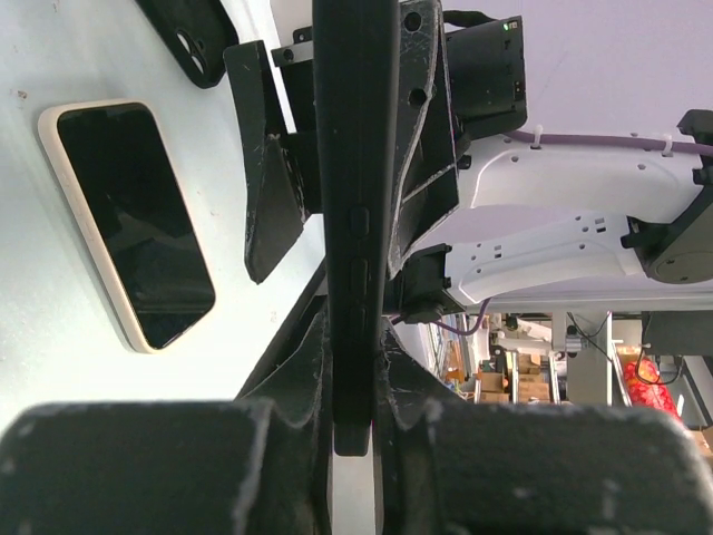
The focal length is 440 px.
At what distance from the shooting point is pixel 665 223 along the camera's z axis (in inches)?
13.86

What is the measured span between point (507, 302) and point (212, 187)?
59.9cm

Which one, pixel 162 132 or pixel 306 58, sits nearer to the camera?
pixel 306 58

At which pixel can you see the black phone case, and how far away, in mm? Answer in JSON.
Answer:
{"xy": [192, 39], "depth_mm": 321}

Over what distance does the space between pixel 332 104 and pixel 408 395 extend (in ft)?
0.171

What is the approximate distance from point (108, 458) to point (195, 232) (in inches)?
11.58

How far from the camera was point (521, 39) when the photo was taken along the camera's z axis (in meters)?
0.258

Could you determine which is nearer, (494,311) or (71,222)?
(71,222)

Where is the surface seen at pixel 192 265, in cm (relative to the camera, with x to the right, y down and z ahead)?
(-11.7, -0.4, 30.2)

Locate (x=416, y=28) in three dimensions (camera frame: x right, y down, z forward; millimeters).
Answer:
(24, -106, 190)

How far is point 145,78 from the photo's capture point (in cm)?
28.5

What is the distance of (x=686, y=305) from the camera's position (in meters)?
0.700

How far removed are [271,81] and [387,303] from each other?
365 mm

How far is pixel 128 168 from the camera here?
10.13 inches

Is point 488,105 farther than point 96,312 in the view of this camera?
Yes

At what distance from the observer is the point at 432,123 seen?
0.709 ft

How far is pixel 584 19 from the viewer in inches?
24.04

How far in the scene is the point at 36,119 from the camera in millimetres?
218
